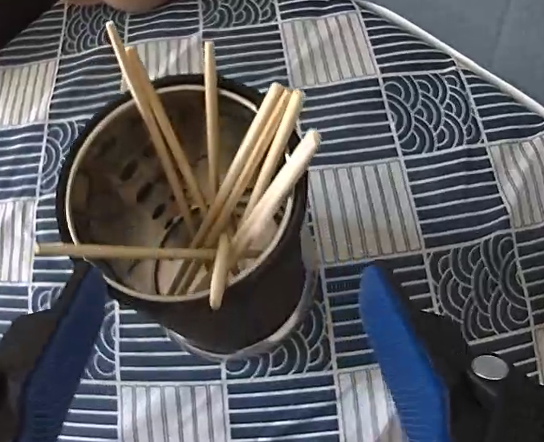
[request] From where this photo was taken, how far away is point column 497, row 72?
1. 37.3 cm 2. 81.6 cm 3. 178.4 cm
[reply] 1
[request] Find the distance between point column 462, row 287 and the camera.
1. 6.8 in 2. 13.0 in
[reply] 2
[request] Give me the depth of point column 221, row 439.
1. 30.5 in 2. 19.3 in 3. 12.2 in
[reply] 3
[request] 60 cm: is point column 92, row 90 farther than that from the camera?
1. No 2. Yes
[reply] 1
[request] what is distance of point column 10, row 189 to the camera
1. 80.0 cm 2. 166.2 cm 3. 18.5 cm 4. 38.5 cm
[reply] 4
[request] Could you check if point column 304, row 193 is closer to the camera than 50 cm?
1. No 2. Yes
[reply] 2
